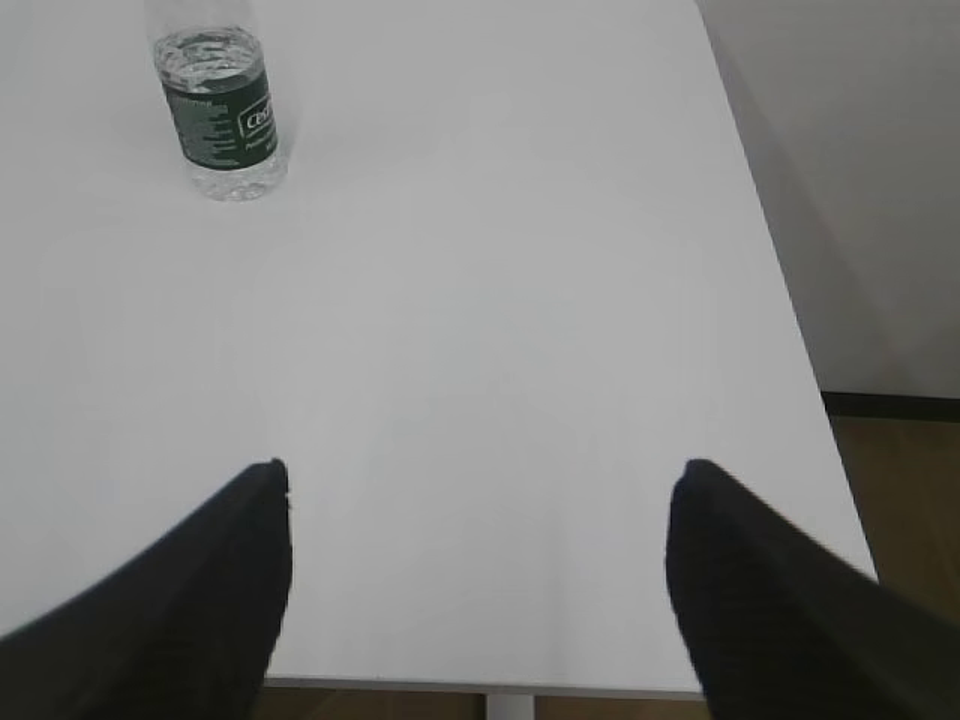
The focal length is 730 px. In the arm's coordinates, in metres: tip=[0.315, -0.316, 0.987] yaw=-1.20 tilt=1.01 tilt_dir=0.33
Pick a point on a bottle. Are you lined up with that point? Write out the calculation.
Bottle: at (207, 56)
Going straight down, the gripper lands at: (433, 688)
Error right in the picture ≈ -0.130 m
Error up in the picture ≈ 0.308 m
Picture right, in the arm's axes = (cos(yaw), sin(yaw)) = (cos(-1.20), sin(-1.20)) = (0.362, -0.932)
Picture up, in the arm's axes = (-sin(yaw), cos(yaw)) = (0.932, 0.362)
Move = error right × picture right + error up × picture up = -0.130 × (0.362, -0.932) + 0.308 × (0.932, 0.362) = (0.240, 0.233) m
Target = tip + move = (0.315, -0.316) + (0.240, 0.233) = (0.555, -0.083) m
Length of the move = √(0.240² + 0.233²) = 0.334 m
Lined up (within 0.02 m)? 0.334 ≥ 0.02, so no
